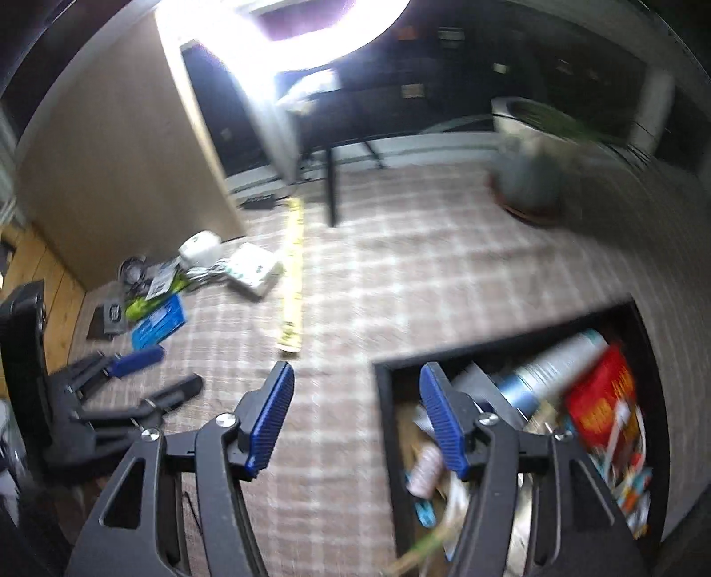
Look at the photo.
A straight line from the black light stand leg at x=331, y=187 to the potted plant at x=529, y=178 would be 10.3 inches long.
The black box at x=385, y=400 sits 8.3 inches from the camera.
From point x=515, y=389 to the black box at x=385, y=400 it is 4.7 inches.
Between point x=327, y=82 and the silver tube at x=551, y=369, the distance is 15.3 inches.
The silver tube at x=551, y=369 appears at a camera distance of 8.0 inches.
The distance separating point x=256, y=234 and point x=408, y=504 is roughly 15.9 inches.
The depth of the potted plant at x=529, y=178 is 10.8 inches.
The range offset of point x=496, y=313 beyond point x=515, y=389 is 2.8 inches.
